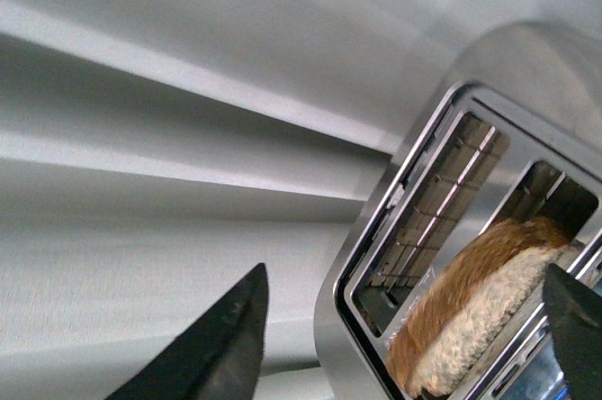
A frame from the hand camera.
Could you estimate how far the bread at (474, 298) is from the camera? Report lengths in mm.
210 mm from the camera.
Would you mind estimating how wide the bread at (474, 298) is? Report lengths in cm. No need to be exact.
Approximately 4 cm.
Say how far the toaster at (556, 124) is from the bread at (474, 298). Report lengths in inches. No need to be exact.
Straight line: 4 in.
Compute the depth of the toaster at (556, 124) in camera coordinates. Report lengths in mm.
I'd estimate 203 mm.
